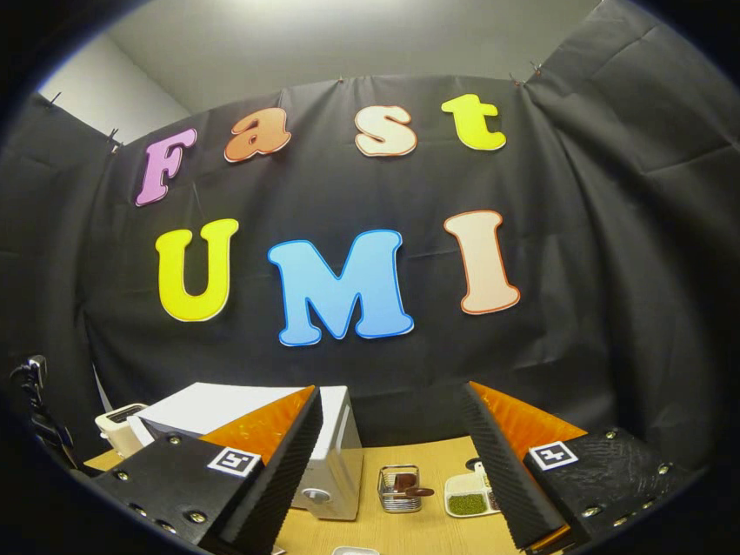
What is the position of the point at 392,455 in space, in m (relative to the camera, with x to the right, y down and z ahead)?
(0.051, 0.526, 0.583)

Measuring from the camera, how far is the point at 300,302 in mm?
711

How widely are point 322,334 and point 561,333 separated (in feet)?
2.178

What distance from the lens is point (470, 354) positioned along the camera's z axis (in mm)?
677

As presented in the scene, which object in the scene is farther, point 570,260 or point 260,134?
point 260,134

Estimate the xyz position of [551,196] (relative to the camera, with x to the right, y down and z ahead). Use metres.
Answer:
(0.539, -0.275, 0.667)

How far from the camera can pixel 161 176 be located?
0.694 meters

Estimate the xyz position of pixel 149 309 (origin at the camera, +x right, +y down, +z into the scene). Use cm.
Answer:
(-69.6, 11.5, 66.2)

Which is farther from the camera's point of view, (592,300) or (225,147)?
(225,147)

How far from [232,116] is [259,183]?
0.387m

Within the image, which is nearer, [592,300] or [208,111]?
[592,300]

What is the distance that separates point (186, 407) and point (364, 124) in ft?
3.201

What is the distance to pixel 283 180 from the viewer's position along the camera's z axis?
0.722m

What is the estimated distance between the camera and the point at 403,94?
763 millimetres

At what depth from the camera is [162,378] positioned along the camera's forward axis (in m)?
0.647

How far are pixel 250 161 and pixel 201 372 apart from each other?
729 millimetres

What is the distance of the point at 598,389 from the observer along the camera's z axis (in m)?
0.563

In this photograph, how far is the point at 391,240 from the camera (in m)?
0.721

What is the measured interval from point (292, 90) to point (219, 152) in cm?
37.6

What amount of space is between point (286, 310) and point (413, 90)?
3.027 ft

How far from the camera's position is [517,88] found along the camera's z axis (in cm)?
72.0
